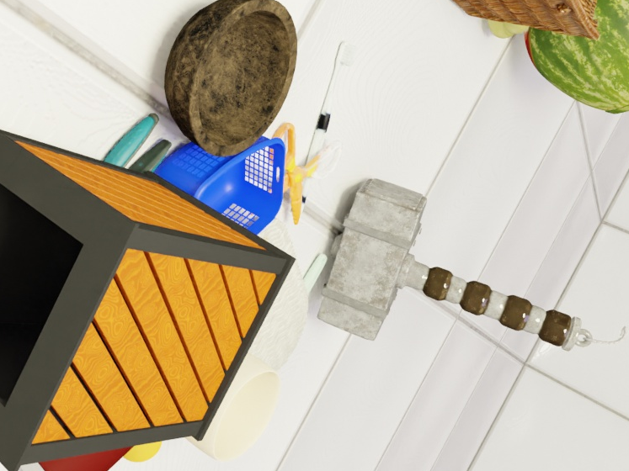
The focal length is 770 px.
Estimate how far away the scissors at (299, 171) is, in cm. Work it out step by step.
Opposite edges: (333, 148), (293, 224)
True size across the view ~ 8.6 cm
Apparent size = sqrt((333 - 293)**2 + (224 - 148)**2) = 86 px
Distance = focal length * true size / apparent size = 770 * 8.6 / 86 = 77.0 cm
